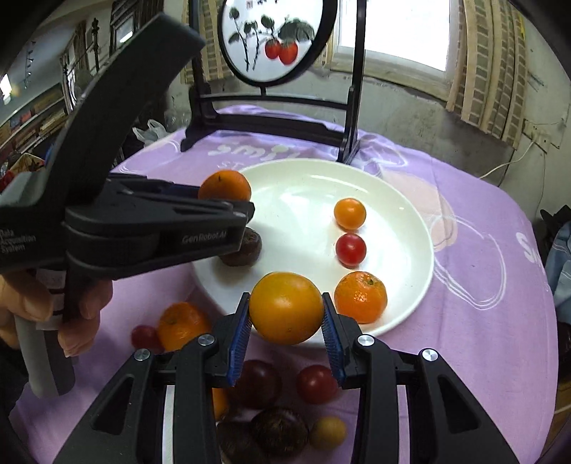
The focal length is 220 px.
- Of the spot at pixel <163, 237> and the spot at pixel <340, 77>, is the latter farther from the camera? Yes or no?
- Yes
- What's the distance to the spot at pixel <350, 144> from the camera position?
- About 33.0 cm
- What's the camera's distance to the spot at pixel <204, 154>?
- About 38.3 cm
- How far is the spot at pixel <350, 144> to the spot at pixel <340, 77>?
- About 68.6 cm
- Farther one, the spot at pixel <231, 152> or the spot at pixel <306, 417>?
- The spot at pixel <231, 152>
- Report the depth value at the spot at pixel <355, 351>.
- About 7.3 cm
